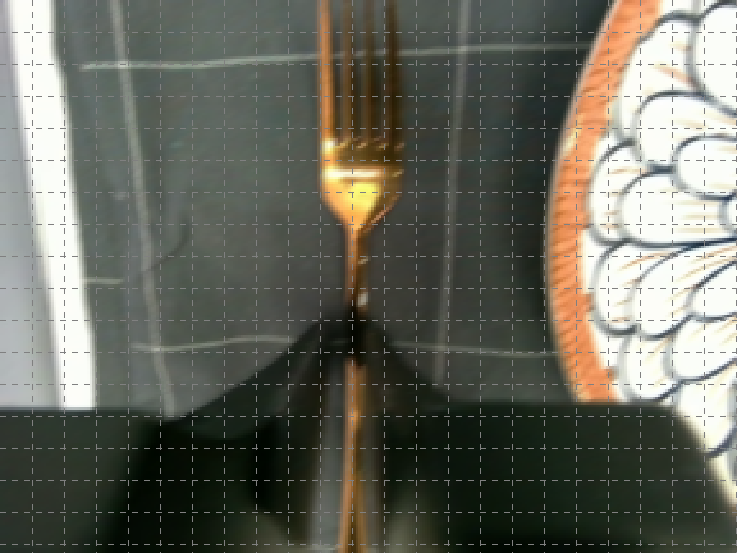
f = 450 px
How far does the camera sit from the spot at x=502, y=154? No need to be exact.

That's 127 millimeters.

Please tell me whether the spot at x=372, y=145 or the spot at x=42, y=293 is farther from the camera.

Looks like the spot at x=42, y=293.

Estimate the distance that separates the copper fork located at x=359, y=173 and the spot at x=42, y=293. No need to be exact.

I get 129 millimeters.

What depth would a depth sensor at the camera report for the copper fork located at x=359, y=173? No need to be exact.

Close to 127 millimeters.

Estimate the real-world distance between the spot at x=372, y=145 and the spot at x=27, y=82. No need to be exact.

My estimate is 112 millimeters.

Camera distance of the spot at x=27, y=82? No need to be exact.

140 millimeters or so.

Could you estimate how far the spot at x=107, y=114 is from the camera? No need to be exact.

About 137 millimeters from the camera.

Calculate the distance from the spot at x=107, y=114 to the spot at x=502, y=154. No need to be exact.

~120 millimeters

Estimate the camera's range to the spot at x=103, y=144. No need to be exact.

Depth: 141 millimeters.

